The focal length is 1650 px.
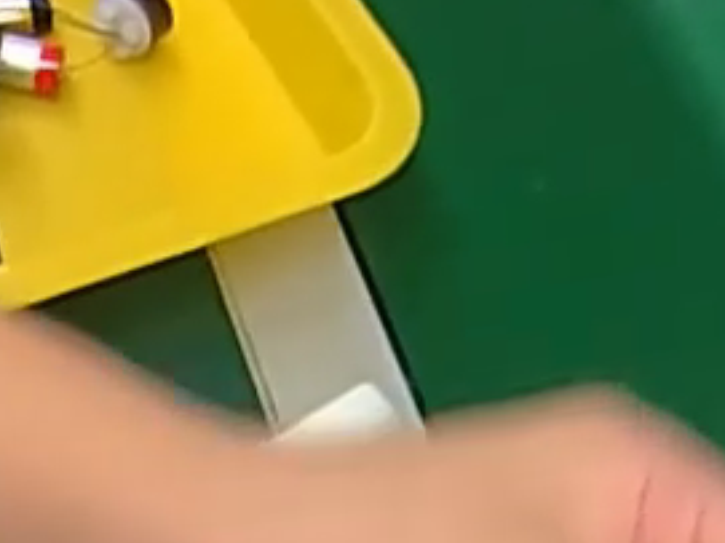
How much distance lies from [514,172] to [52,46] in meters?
0.217

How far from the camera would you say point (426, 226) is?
2.260ft

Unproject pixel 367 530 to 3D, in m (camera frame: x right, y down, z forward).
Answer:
(0.001, 0.046, 0.292)

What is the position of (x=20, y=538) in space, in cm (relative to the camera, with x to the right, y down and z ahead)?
(-6.3, 4.9, 30.1)

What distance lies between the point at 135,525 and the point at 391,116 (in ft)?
0.681

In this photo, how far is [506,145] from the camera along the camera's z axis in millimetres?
654

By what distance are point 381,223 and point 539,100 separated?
9.8 centimetres

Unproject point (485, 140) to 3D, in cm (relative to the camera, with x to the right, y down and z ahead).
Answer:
(4.9, -5.2, 66.4)

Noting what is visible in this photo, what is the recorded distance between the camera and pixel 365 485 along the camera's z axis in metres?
0.296

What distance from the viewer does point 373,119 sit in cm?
47.6

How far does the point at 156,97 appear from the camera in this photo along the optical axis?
1.700 feet

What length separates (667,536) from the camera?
1.028 feet

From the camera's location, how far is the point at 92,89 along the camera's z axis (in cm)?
50.4

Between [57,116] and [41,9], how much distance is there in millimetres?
35

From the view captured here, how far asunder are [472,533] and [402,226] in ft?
1.316

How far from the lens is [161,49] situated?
0.525m

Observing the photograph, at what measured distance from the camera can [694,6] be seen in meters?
0.598
